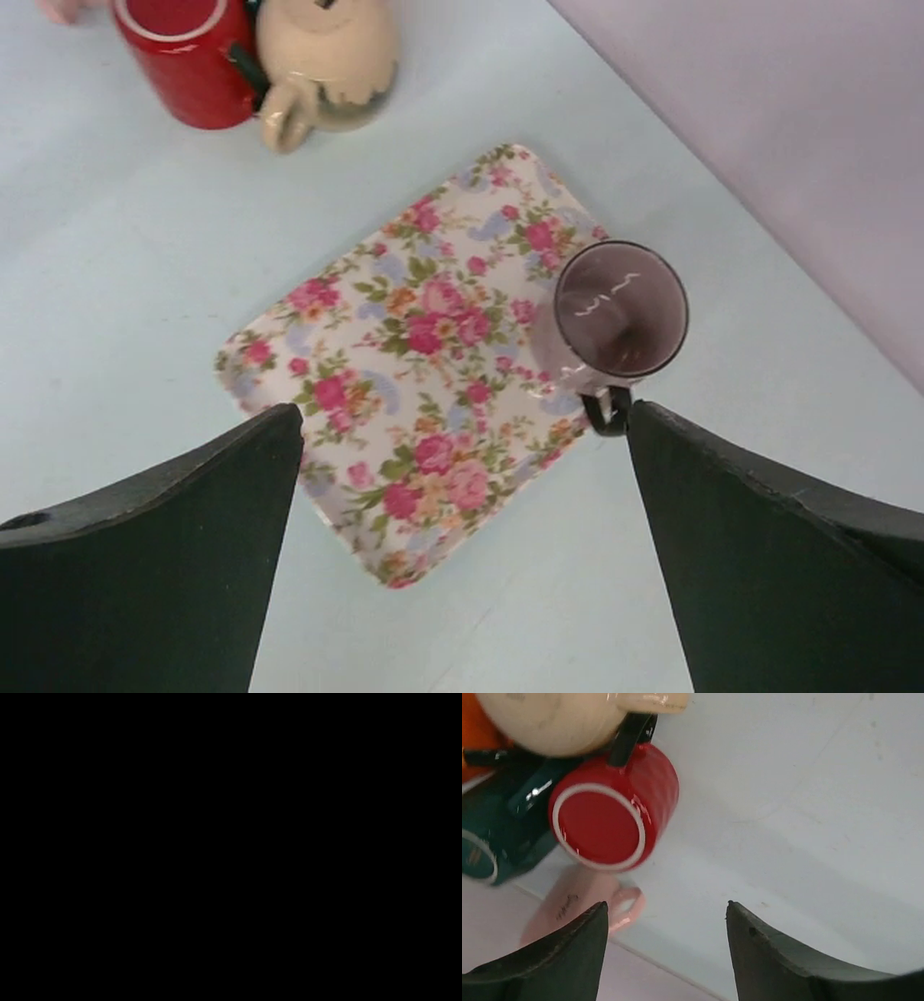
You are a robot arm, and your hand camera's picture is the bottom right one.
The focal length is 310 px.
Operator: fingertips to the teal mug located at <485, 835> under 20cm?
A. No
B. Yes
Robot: B
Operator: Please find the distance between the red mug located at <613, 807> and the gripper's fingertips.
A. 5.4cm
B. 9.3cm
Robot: B
